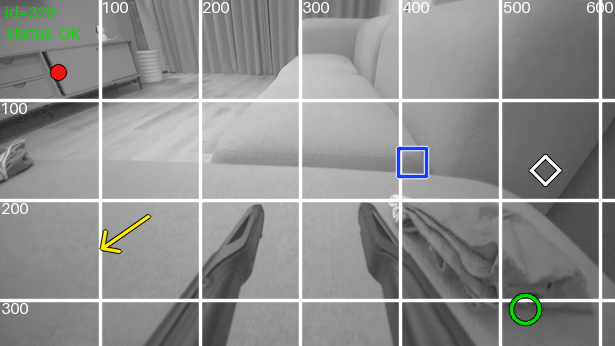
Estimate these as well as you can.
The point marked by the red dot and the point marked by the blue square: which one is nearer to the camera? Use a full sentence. Between the point marked by the red dot and the point marked by the blue square, the one more in the foreground is the point marked by the blue square.
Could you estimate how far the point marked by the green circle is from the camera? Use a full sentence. The camera's distance to the point marked by the green circle comes out to 8.4 inches.
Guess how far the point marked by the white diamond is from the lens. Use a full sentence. The camera is separated from the point marked by the white diamond by 19.9 inches.
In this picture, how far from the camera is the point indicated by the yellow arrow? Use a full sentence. The distance between the lens and the point indicated by the yellow arrow is 10.0 inches.
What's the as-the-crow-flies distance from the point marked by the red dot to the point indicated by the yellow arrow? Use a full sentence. Taking depth into account, the point marked by the red dot and the point indicated by the yellow arrow are 95.5 inches apart.
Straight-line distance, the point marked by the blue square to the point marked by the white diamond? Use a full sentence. Measured point to point, the point marked by the blue square and the point marked by the white diamond are 11.0 inches apart.
